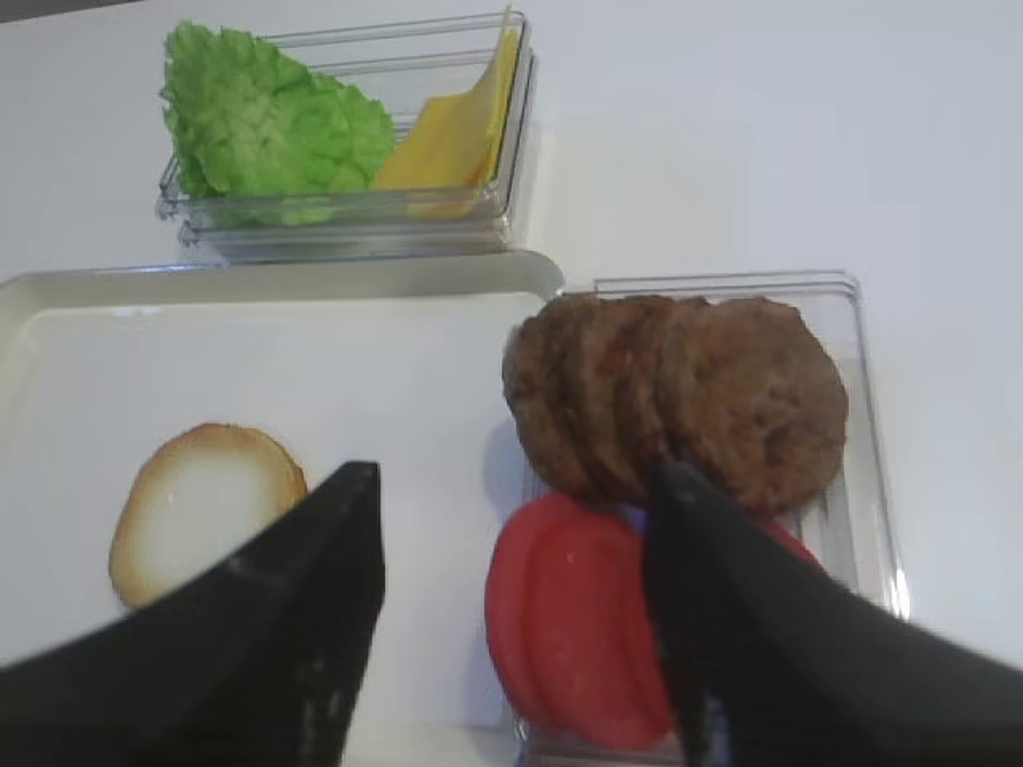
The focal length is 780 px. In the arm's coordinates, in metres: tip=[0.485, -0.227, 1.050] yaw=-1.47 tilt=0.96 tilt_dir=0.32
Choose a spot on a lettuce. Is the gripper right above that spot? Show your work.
Lettuce: at (264, 130)
Going straight down, the gripper lands at: (682, 712)
Offset right in the image: about -0.201 m
Offset up in the image: about 0.313 m
Image right, in the arm's axes = (cos(yaw), sin(yaw)) = (cos(-1.47), sin(-1.47)) = (0.101, -0.995)
Image up, in the arm's axes = (-sin(yaw), cos(yaw)) = (0.995, 0.101)
Move = offset right * image right + offset up * image up = -0.201 * (0.101, -0.995) + 0.313 * (0.995, 0.101) = (0.291, 0.232) m
Target = tip + move = (0.485, -0.227) + (0.291, 0.232) = (0.776, 0.005) m
Distance to move = sqrt(0.291^2 + 0.232^2) = 0.372 m
Lined up (within 0.02 m)? 0.372 >= 0.02, so no
